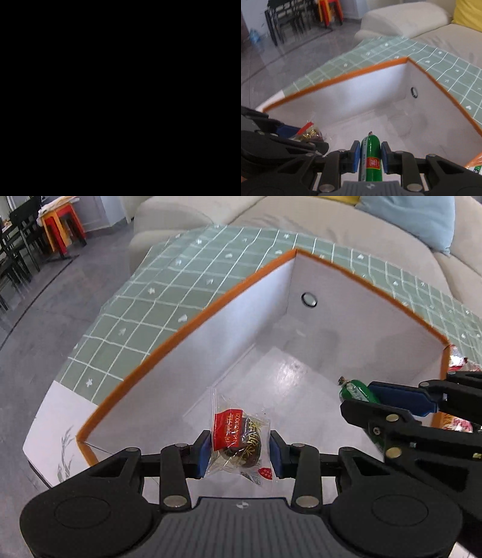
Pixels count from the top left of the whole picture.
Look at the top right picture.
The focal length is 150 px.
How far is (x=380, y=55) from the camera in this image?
513mm

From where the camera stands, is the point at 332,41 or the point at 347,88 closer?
the point at 347,88

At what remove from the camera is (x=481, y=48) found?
0.480m

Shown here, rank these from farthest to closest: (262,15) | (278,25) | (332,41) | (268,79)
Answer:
(262,15)
(278,25)
(332,41)
(268,79)

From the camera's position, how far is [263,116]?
6.62 inches

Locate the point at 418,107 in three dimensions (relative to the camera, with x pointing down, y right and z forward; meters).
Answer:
(0.020, 0.121, 0.305)

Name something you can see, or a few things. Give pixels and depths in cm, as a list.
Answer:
- green sausage [371,155]: 12.1 cm

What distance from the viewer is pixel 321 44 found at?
1.810 metres

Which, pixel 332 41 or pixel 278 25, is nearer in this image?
pixel 332 41

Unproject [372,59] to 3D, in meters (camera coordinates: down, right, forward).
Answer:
(-0.134, 0.038, 0.502)

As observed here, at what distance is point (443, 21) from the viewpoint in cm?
76.3

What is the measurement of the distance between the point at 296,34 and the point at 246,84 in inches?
55.73

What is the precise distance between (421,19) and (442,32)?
14.7cm

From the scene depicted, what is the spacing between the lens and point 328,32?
2111 millimetres

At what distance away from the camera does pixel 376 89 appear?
0.305 metres

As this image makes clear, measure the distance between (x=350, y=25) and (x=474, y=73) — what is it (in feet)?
7.029

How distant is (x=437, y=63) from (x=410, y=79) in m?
0.226

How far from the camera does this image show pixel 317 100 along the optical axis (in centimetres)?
26.5
